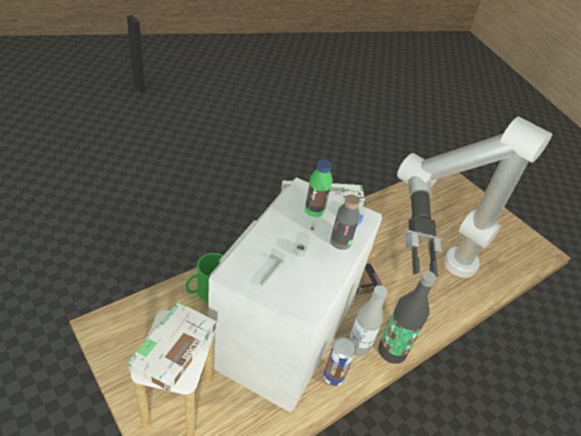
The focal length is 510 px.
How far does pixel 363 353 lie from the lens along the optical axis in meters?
1.279

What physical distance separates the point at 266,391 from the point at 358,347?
0.257m

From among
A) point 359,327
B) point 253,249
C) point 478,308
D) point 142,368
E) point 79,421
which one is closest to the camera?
point 142,368

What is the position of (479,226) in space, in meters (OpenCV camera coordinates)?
(0.520, 0.024, 1.403)

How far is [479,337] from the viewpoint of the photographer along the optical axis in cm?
219.4

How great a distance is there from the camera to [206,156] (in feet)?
9.320

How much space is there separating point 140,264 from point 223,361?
3.930 ft

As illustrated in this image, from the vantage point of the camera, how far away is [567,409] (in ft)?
6.563

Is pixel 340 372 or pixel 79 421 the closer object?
pixel 340 372

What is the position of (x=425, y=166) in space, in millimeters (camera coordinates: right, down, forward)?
(355, -135, 1344)

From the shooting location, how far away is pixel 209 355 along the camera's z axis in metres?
1.095

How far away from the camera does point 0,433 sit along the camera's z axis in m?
1.676

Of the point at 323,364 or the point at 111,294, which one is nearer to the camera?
the point at 323,364

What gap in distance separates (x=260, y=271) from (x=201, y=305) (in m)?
0.380

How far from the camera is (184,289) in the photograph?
136.7 centimetres

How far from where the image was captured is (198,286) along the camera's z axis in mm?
1330

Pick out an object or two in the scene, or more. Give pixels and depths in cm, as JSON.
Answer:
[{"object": "bottle", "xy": [319, 190], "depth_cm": 109.5}, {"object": "box", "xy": [172, 346], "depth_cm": 96.1}, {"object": "can", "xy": [339, 361], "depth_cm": 114.3}]

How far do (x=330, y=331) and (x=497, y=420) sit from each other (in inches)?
43.92
